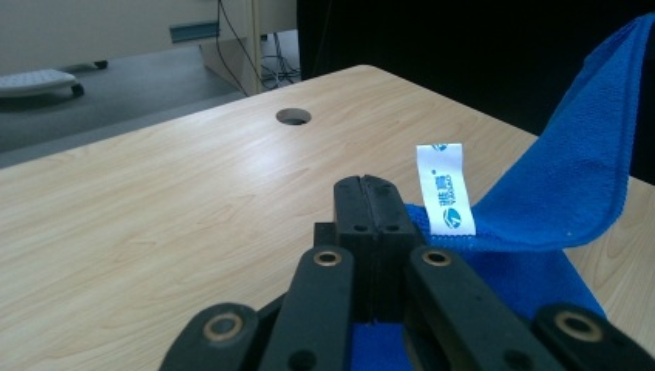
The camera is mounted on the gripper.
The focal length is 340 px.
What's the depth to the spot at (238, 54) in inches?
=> about 66.6 inches
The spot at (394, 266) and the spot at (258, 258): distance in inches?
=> about 8.5 inches
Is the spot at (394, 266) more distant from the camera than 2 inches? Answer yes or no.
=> yes
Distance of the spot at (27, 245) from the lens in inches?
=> about 10.6 inches
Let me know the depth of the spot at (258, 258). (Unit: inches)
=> about 11.0 inches
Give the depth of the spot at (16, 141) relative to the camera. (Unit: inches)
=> about 51.0 inches
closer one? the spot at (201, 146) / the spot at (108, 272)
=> the spot at (108, 272)
